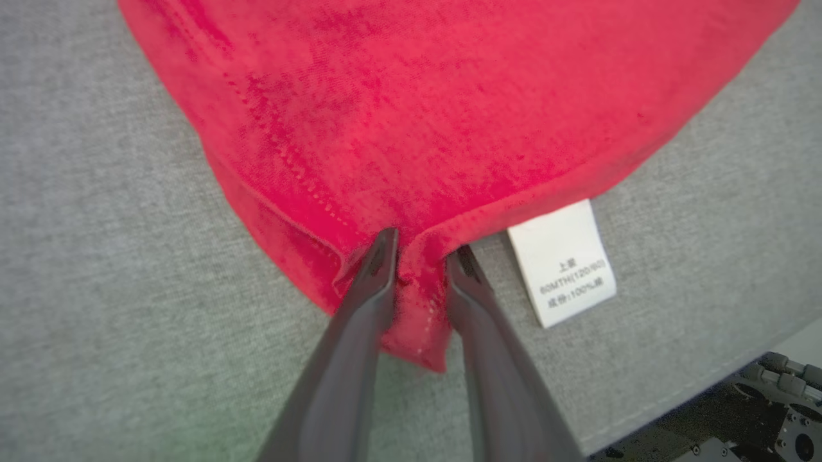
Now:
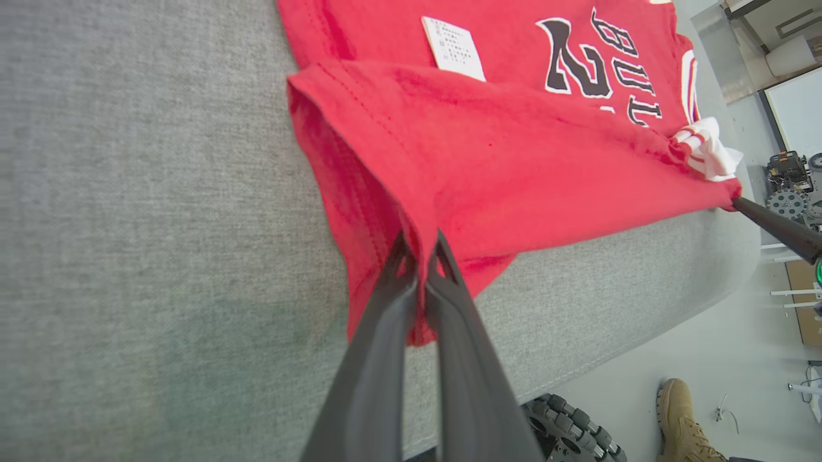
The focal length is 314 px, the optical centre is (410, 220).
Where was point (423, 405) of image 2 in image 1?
[613, 370]
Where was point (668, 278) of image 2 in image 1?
out of view
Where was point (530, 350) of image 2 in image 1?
[756, 280]
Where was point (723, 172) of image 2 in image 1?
out of view
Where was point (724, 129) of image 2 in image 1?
out of view
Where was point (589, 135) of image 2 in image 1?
out of view
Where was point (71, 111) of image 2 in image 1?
[159, 106]
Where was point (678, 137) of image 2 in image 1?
out of view
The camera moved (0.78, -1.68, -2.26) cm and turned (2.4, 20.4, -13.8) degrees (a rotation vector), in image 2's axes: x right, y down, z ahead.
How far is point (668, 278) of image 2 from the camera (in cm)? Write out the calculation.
Match in image 1: out of view, so can't triangulate
Estimated depth ≈ 25.0 cm
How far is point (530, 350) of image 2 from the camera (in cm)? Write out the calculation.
Match in image 1: (756, 280)
Lens distortion: too large to triangulate
Estimated depth ≈ 16.1 cm
